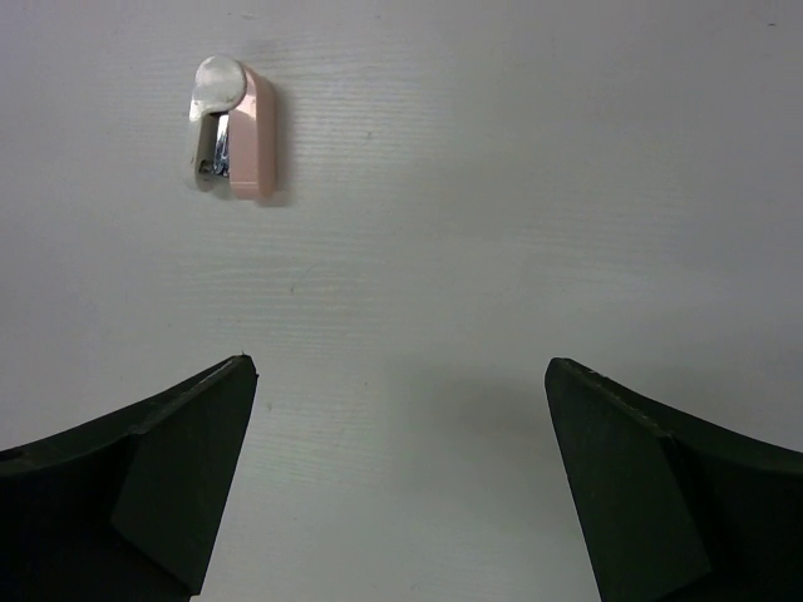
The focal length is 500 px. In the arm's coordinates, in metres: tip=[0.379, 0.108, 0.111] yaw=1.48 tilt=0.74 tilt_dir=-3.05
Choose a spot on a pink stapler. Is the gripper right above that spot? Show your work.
Pink stapler: at (232, 107)
Where the gripper would land: (433, 312)
Offset right in the image ≈ -0.093 m
Offset up in the image ≈ 0.101 m
Image right, in the arm's axes = (cos(yaw), sin(yaw)) = (cos(1.48), sin(1.48)) = (0.091, 0.996)
Image up, in the arm's axes = (-sin(yaw), cos(yaw)) = (-0.996, 0.091)
Move = offset right × image right + offset up × image up = -0.093 × (0.091, 0.996) + 0.101 × (-0.996, 0.091) = (-0.109, -0.083) m
Goal = tip + move = (0.379, 0.108) + (-0.109, -0.083) = (0.270, 0.025) m
Length of the move = √((-0.109)² + (-0.083)²) = 0.137 m
Lined up (within 0.02 m)? 0.137 ≥ 0.02, so no
